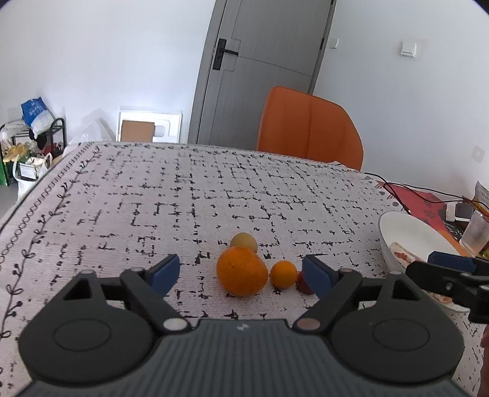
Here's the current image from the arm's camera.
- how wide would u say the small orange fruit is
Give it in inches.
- 1.0 in.
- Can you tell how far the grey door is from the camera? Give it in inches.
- 54.8 in.
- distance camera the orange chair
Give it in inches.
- 30.6 in.
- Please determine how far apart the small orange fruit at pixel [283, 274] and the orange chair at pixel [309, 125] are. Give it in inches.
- 28.2 in.
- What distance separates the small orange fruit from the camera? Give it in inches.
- 7.4 in.
